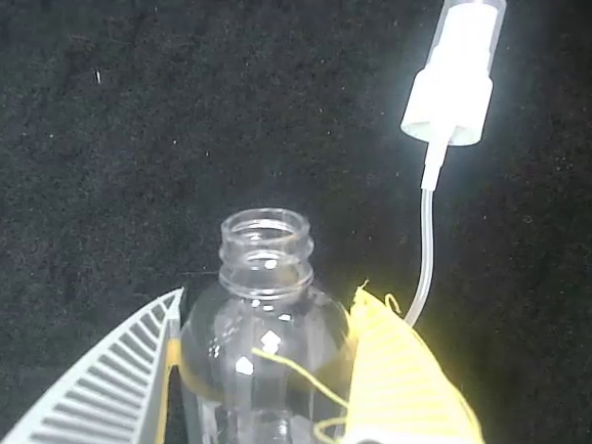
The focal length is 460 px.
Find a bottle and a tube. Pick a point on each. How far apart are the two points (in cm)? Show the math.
Bottle: pixel (251, 411), depth ≈ 10.6 cm
Tube: pixel (418, 304), depth ≈ 15.7 cm
Gap in the image plane ≈ 5.9 cm
Depth gap = 15.7 − 10.6 = 5.1 cm
Distance = √(gap in the image plane² + depth gap²) = √(5.9² + 5.1²) = 7.8 cm
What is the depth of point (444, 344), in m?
0.158
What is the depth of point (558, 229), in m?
0.155
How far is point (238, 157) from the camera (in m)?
0.158
